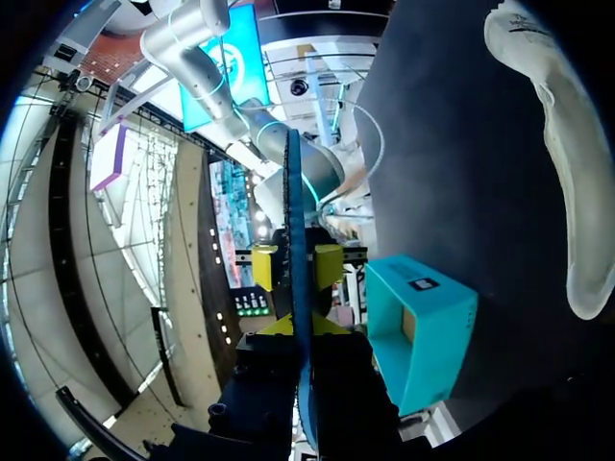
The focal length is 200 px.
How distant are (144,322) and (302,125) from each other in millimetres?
6878

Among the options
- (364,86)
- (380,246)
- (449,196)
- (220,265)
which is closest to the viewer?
(449,196)

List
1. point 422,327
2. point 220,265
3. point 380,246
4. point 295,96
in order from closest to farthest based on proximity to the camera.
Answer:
point 422,327 → point 380,246 → point 295,96 → point 220,265

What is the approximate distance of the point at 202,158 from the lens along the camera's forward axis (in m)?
5.854

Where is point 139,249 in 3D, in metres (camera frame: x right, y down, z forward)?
(-4.616, 0.389, 4.272)

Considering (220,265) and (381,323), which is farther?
(220,265)

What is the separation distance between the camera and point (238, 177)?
6511 millimetres

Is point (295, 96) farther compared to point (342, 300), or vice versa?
point (295, 96)

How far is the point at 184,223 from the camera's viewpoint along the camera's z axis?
5.477 meters

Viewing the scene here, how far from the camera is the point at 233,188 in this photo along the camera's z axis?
6563 mm

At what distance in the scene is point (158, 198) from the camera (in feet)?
15.818

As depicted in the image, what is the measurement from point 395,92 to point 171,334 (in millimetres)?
6887

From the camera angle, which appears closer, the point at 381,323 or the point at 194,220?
the point at 381,323

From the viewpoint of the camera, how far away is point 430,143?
13.41 inches

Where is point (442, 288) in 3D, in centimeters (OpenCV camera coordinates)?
(26.1, 10.2, 31.5)

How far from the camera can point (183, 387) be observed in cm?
397.7

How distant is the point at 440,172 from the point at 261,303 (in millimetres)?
7792

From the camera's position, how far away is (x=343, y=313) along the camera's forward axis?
229.0 centimetres

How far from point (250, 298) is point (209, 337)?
225.9cm

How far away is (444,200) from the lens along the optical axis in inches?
13.42

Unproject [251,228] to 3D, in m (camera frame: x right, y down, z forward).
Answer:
(-1.868, -0.247, 6.840)

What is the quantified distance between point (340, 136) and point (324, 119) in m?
3.167

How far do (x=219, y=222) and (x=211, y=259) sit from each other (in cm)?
136.6
